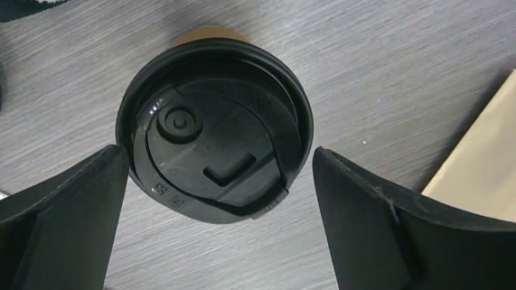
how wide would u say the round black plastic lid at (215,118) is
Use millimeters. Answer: 81 millimeters
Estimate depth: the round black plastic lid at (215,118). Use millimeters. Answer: 140 millimeters
